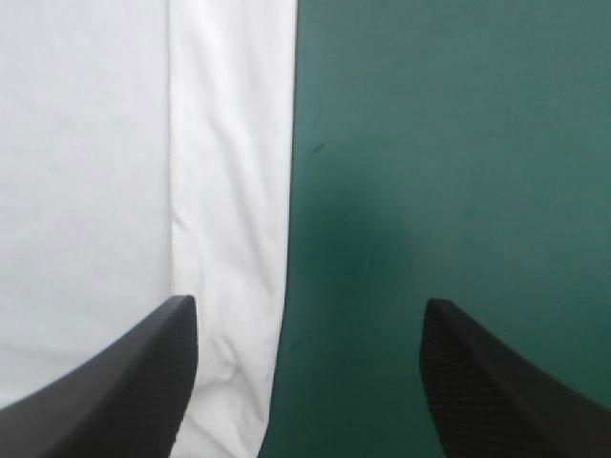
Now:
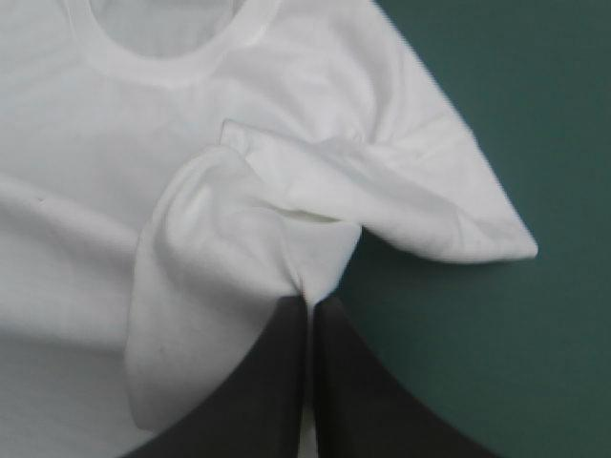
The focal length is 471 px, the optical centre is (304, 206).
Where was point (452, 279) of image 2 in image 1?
out of view
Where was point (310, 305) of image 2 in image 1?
on the gripper
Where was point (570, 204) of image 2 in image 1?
out of view
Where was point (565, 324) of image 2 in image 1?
out of view
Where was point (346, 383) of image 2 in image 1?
on the gripper
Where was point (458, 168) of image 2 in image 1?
out of view
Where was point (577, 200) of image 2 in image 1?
out of view
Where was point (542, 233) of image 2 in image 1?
out of view
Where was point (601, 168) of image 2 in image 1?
out of view
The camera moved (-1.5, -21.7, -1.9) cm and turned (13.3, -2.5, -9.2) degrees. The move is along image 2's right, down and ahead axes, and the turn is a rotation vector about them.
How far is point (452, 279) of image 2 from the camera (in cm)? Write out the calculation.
Match in image 1: out of view, so can't triangulate
Depth by eye ≈ 30.6 cm
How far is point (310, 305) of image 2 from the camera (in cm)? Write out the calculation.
Match in image 1: it moves with the camera, so can't triangulate
Depth by eye ≈ 11.2 cm
